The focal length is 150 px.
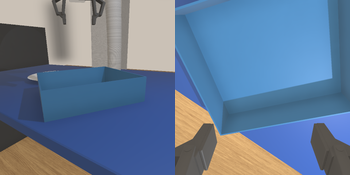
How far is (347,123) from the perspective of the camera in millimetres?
393

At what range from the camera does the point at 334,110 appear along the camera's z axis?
300mm

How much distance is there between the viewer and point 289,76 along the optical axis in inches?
13.27

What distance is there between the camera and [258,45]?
12.18 inches

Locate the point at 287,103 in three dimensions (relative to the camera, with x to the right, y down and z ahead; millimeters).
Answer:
(61, 40, 365)

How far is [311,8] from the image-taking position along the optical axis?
0.275 m

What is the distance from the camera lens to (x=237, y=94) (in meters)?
0.364

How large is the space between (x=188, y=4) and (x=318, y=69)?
267mm

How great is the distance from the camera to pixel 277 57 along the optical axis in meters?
0.319

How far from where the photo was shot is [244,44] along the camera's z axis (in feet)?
1.016

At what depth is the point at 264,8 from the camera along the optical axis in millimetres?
278

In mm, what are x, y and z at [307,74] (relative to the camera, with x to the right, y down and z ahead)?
(101, -29, 333)

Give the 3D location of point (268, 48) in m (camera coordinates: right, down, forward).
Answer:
(0.013, -0.081, 0.311)
